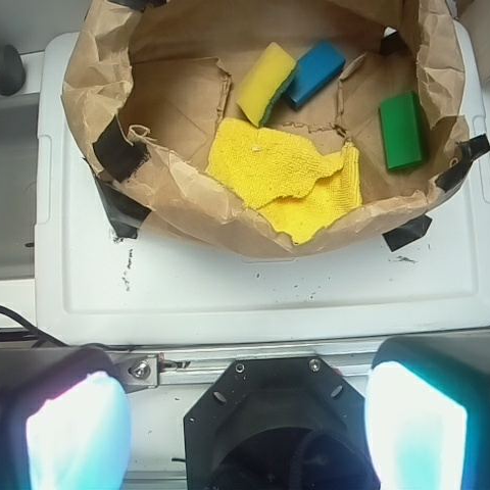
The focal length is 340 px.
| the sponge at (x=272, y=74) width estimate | 3.3 centimeters |
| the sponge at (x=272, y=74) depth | 26.4 centimeters |
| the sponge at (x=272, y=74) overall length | 6.0 centimeters |
